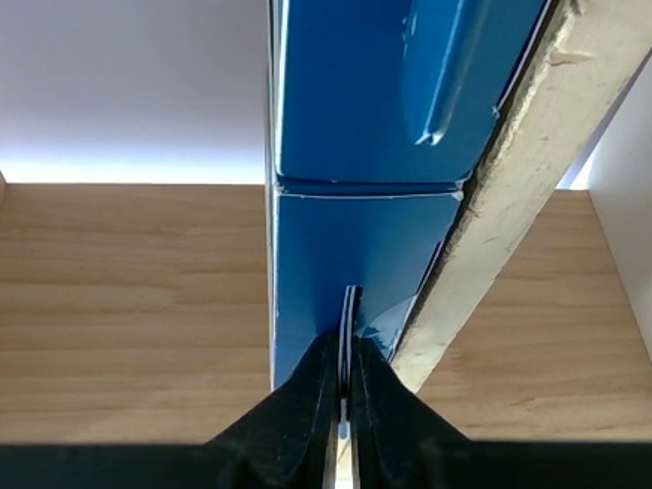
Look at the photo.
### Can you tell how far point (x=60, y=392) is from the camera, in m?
roughly 0.321 m

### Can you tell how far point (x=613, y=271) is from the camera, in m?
roughly 0.403 m

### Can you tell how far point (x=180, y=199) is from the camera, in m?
roughly 0.400 m

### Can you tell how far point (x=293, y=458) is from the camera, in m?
roughly 0.072 m

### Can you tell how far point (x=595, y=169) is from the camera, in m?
roughly 0.432 m

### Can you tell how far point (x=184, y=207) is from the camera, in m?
roughly 0.396 m

